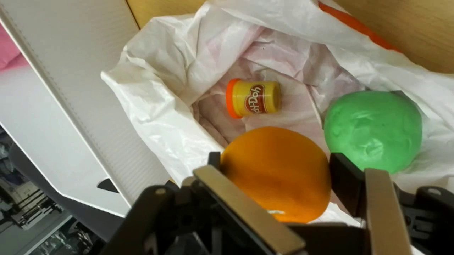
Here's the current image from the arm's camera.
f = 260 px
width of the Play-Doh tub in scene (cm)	3.8
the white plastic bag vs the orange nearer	orange
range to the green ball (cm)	21.0
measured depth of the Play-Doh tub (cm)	29.5
